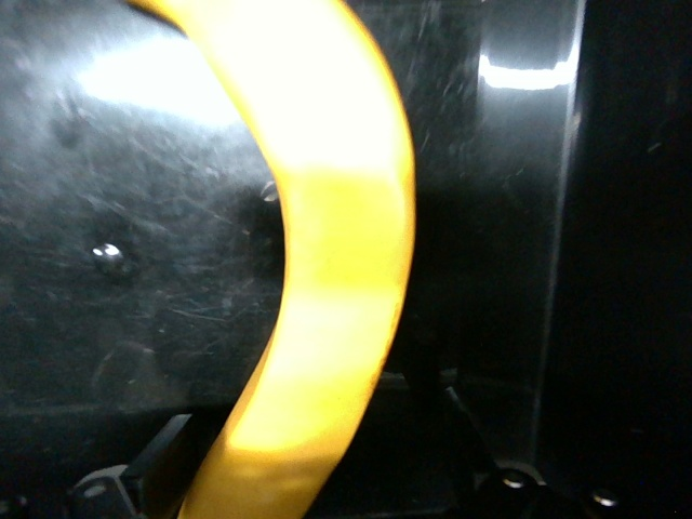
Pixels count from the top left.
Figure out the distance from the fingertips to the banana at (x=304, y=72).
13 cm.

